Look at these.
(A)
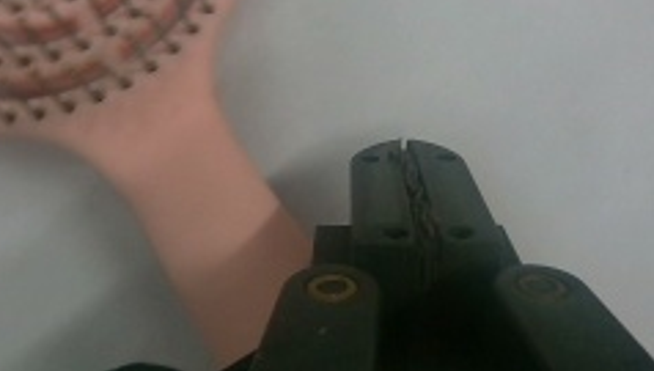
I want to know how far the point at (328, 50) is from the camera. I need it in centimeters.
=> 12.6 cm
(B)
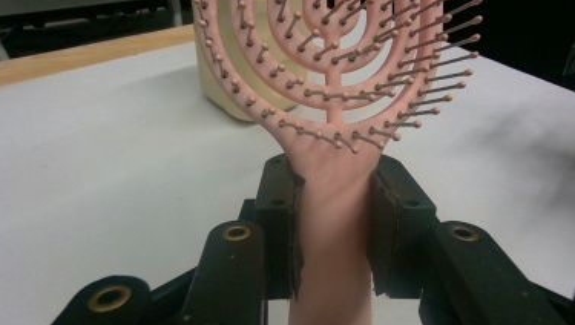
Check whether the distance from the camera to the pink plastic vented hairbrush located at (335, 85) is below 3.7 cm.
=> No
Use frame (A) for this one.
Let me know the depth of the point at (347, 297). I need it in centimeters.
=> 6.9 cm
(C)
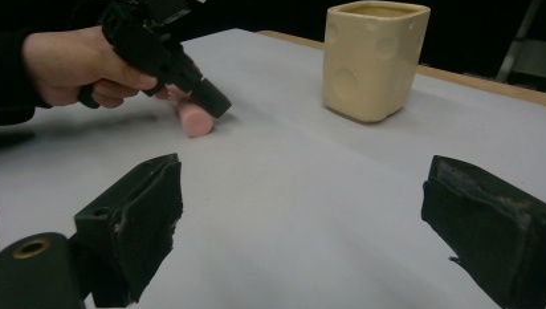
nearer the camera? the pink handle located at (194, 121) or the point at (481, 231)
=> The point at (481, 231)
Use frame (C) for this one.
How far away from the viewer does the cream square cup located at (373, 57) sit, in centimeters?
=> 26.9 cm
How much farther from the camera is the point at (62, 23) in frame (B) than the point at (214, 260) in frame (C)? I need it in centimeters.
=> 165.9 cm
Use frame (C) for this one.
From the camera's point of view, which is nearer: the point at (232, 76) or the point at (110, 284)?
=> The point at (110, 284)
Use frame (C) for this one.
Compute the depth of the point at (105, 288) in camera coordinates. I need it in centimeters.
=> 6.6 cm
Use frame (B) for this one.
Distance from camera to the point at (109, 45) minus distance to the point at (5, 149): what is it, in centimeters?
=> 18.5 cm
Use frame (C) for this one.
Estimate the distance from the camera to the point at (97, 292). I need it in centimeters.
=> 6.7 cm
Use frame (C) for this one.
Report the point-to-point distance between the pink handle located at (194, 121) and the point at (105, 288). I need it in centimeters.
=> 24.8 cm
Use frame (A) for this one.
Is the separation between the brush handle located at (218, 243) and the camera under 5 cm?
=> No
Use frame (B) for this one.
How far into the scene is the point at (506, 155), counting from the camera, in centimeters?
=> 30.5 cm
